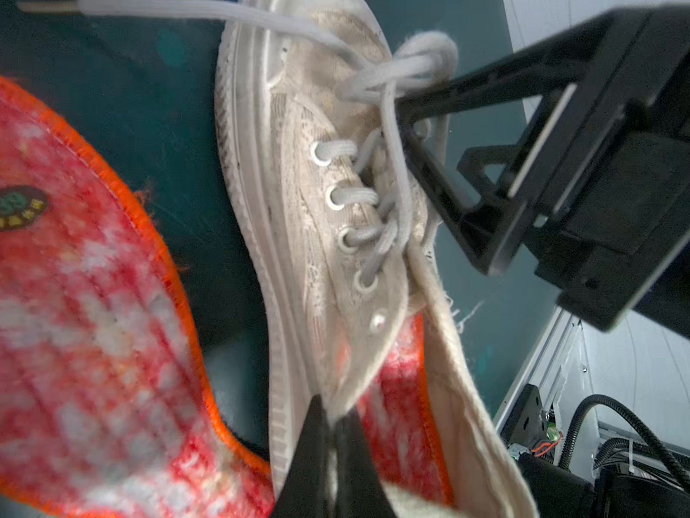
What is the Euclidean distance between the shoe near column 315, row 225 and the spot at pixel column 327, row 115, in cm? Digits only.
4.9
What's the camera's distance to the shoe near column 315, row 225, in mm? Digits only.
108
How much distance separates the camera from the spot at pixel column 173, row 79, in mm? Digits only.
119
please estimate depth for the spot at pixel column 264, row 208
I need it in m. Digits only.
0.106
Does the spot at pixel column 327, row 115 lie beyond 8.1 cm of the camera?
Yes.
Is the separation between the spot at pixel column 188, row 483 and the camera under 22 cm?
Yes.
